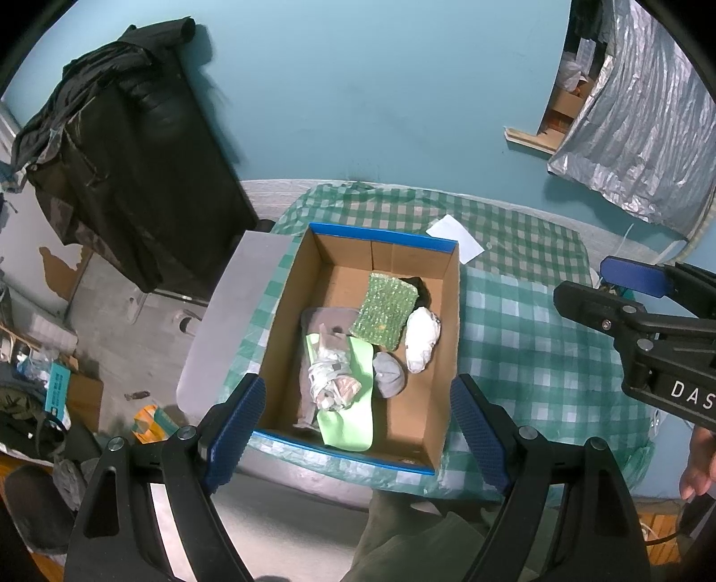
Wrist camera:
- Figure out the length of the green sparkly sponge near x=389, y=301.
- 10.4 cm
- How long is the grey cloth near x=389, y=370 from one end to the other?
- 6.4 cm
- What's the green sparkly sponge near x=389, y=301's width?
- 7.1 cm
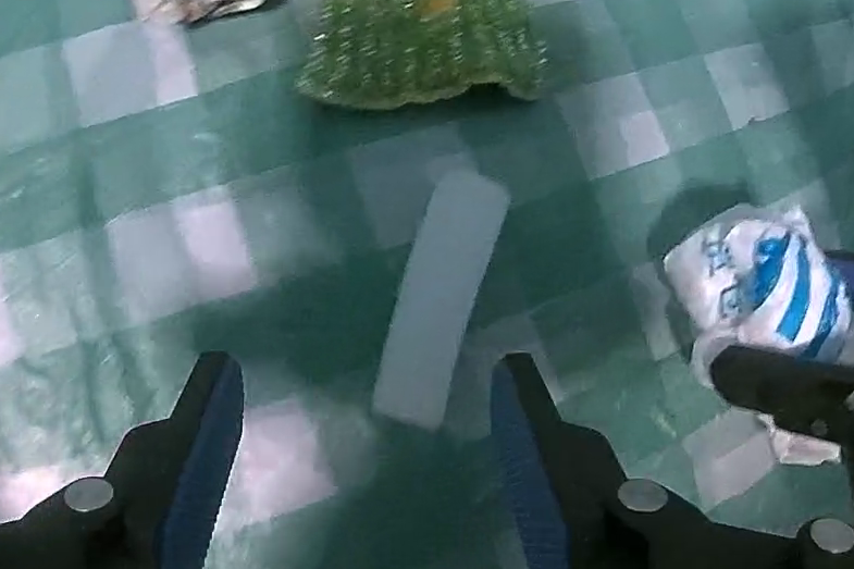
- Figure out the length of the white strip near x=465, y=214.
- 7.0 cm
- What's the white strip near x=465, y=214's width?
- 2.0 cm
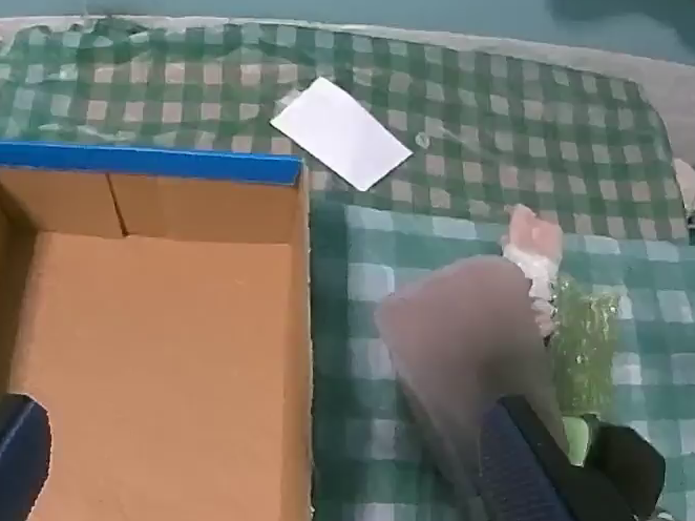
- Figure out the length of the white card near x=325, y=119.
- 18.2 cm
